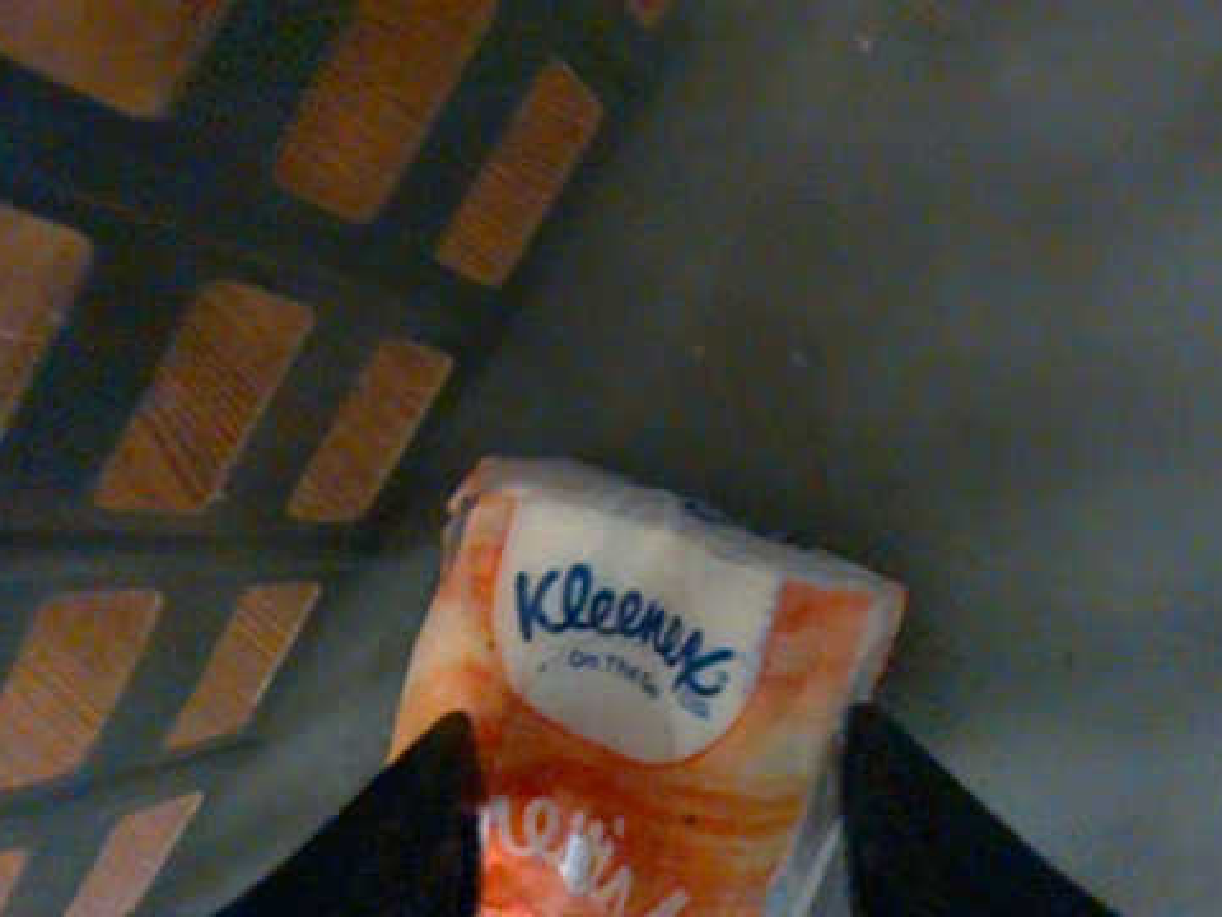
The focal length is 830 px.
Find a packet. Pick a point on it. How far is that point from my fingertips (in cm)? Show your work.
Where the fingertips would meet: pixel (660, 753), depth ~ 9.5 cm
Packet: pixel (655, 648), depth ~ 8.5 cm
Forward = object depth - fingertip depth = 8.5 - 9.5 = -1.0 cm
Right of the fingertips ~ 0.0 cm
Down from the fingertips ~ -1.4 cm
Total distance = sqrt(forward**2 + right**2 + down**2) = sqrt((-1.0)**2 + 0.0**2 + (-1.4)**2) = 1.7 cm
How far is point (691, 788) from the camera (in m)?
0.08
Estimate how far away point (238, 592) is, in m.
0.10
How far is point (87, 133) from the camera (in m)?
0.06
